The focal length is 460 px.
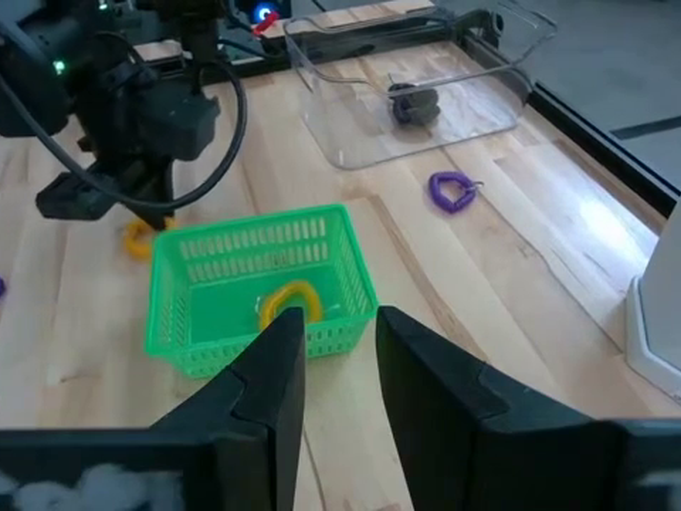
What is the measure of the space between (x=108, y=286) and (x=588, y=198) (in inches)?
17.70

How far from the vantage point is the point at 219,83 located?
637 millimetres

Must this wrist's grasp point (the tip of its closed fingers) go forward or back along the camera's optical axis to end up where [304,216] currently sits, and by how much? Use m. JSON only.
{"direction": "forward", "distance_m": 0.256}

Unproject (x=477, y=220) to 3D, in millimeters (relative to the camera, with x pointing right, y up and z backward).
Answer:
(125, 32, -437)

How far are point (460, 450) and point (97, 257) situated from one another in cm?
42.2

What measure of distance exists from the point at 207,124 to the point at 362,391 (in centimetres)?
23.1

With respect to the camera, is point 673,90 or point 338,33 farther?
point 673,90

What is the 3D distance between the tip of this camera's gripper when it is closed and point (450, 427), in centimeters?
4.3

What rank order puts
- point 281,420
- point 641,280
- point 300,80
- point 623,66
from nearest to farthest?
point 281,420 → point 641,280 → point 300,80 → point 623,66

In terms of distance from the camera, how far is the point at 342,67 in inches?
25.77

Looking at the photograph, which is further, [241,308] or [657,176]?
[657,176]

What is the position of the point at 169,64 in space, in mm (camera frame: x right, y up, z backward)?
(-247, 276, -646)

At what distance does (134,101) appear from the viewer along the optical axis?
1.065ft

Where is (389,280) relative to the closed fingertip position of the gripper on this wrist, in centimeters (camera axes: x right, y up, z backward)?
(3.8, -0.3, -28.0)

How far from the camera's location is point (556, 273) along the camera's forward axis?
393 mm

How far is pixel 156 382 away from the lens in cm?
32.7

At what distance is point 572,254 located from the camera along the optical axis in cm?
40.6

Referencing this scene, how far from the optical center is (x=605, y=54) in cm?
259.0

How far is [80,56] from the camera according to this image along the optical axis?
27.7 cm

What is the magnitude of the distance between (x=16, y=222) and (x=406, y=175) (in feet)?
1.328

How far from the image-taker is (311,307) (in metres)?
0.361

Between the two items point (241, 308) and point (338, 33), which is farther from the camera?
point (338, 33)

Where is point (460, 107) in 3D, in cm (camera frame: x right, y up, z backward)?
(12.3, 15.4, -48.6)

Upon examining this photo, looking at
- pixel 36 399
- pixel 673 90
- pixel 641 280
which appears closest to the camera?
pixel 36 399

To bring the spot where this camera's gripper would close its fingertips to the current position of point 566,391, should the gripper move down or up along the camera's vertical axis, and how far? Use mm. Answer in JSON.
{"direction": "down", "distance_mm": 74}

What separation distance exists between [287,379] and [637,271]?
0.406 metres

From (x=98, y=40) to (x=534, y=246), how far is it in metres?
0.374
